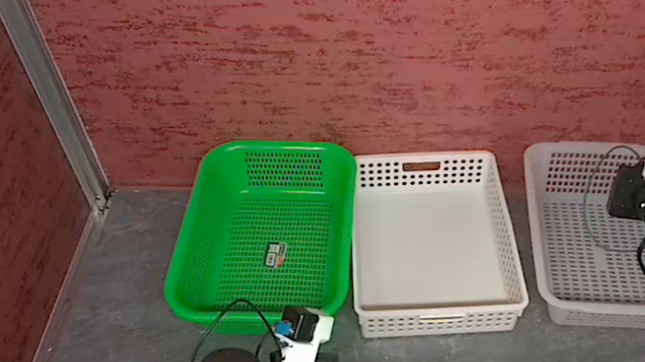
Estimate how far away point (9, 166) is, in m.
0.996
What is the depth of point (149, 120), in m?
1.165
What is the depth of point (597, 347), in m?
1.046
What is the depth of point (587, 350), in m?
1.039
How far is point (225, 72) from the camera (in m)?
1.082
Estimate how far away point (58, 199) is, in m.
1.150
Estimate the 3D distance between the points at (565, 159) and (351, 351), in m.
0.513
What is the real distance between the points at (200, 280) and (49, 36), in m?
0.440
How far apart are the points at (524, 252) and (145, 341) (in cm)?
60.2
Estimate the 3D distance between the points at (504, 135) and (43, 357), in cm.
84.6
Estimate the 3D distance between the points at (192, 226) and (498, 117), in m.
0.539
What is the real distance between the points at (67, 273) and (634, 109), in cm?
101.6
